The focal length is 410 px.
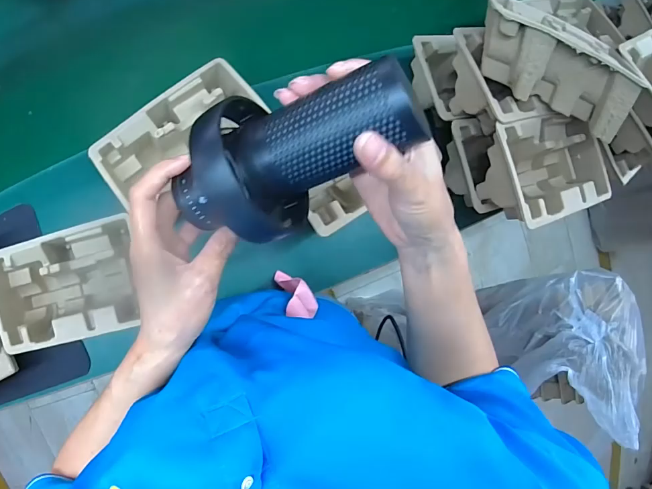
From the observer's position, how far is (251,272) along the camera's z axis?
61.4 centimetres

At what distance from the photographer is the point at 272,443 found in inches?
7.63

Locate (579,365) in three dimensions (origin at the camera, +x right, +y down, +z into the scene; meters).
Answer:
(0.438, 0.187, 0.573)

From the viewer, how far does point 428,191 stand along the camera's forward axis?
0.247 m

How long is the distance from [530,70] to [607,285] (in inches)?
17.88

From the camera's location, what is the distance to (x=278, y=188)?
249mm

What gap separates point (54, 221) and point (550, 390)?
986 mm

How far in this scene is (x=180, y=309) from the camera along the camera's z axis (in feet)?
0.881

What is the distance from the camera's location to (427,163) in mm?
257

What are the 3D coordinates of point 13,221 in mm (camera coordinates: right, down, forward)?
(-487, -44, 514)

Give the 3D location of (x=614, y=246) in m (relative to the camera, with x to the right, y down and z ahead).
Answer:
(1.379, -0.012, 1.581)

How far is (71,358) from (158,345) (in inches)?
14.78

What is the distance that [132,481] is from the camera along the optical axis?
184 mm

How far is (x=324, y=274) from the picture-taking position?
670mm

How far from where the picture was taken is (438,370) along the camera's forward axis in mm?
332
